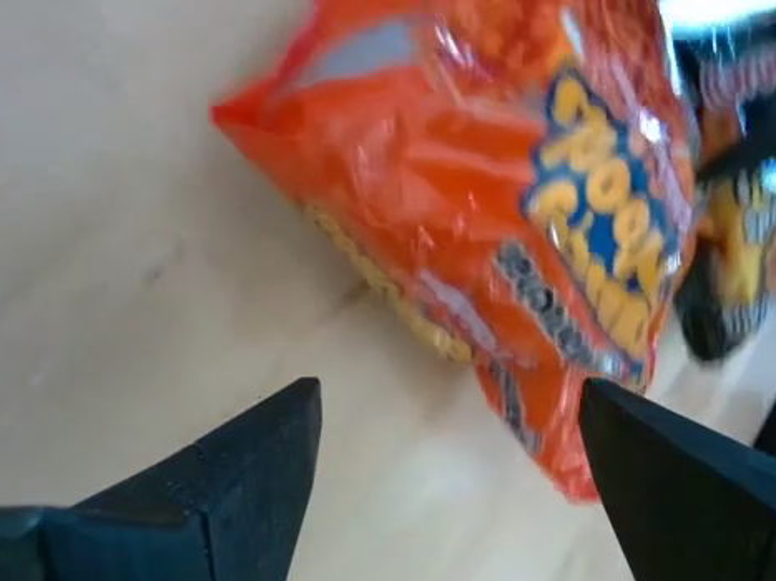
<question>What's the along-axis gap between the gripper tips and the orange Spicy Chicken packet seen at <466, 126>? (Unit: cm) Digits only.</question>
<answer>1.7</answer>
<question>Which side of the fingers is the orange Spicy Chicken packet seen at <466, 126> on, and how far over? (Unit: cm) Digits only. Positive means right.</question>
<answer>+0.3</answer>
